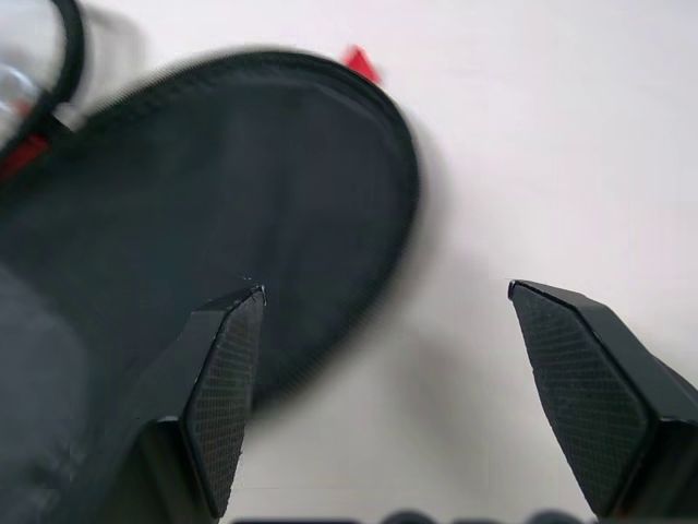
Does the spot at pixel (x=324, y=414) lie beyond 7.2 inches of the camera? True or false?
false
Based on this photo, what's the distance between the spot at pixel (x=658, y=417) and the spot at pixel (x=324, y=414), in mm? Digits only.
96
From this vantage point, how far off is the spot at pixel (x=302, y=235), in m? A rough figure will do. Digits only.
0.18
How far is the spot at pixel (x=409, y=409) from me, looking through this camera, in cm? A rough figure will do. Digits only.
13
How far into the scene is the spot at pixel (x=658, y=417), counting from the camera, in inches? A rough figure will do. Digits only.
2
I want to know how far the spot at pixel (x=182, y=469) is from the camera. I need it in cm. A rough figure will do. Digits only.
6
